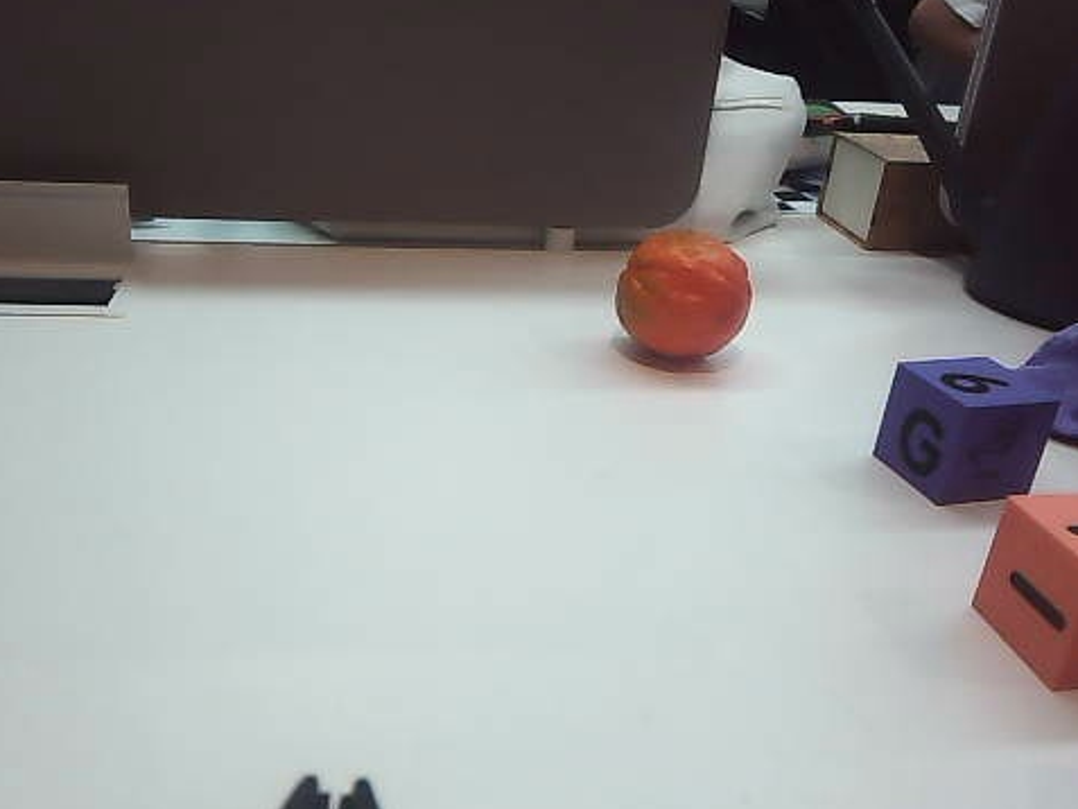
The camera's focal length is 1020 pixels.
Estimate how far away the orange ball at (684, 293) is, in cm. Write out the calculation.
Actual size ≈ 7.5 cm
Opposite edges: (618, 293), (751, 293)
Size in pixels = 751 − 618 = 133 px
Depth = focal length × actual size / size in pixels = 1020 × 7.5 / 133 = 57.5 cm
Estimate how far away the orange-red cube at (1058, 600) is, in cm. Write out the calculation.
Actual size ≈ 7.0 cm
Opposite edges: (1058, 496), (1058, 688)
Size in pixels = 688 − 496 = 192 px
Depth = focal length × actual size / size in pixels = 1020 × 7.0 / 192 = 37.2 cm
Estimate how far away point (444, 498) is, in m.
0.465
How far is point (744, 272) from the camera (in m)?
0.585
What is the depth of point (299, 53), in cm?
69.8
